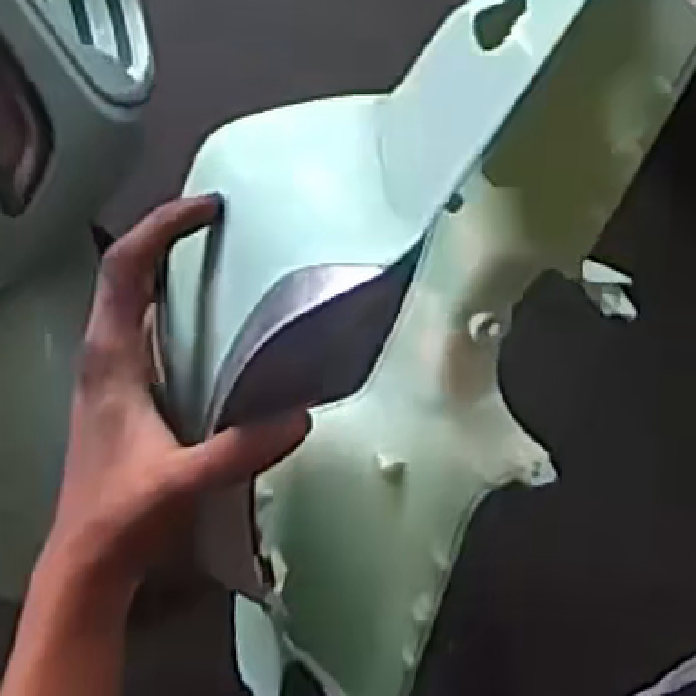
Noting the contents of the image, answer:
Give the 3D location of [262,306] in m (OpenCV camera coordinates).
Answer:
(-0.032, -0.016, 0.466)

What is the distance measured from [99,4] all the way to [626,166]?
854 mm

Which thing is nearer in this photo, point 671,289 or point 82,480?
point 82,480

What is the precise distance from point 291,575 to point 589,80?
12.25 inches

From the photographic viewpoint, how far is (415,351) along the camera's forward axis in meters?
0.618

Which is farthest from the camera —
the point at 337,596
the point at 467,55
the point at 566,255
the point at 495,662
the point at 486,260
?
the point at 495,662

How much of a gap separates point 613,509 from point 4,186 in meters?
0.763

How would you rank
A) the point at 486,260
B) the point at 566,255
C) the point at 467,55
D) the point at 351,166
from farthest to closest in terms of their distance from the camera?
the point at 486,260 → the point at 566,255 → the point at 351,166 → the point at 467,55

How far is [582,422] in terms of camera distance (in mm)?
1306

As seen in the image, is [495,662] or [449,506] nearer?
[449,506]

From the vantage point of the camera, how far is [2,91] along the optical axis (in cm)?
83.4

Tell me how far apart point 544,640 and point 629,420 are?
0.257 meters

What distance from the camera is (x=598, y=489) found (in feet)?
4.326

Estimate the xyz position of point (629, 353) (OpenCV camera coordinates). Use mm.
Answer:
(307, 6, 1309)

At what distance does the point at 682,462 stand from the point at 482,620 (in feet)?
1.516

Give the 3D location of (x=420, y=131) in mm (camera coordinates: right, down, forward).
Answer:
(26, -77, 433)

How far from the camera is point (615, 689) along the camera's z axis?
1.363 meters

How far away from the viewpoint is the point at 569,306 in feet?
4.180

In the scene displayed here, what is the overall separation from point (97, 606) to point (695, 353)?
121.2cm

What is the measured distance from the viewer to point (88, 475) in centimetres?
48.3

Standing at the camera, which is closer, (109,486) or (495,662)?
(109,486)

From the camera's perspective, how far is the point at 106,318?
0.492 meters

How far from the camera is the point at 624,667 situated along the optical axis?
54.02 inches
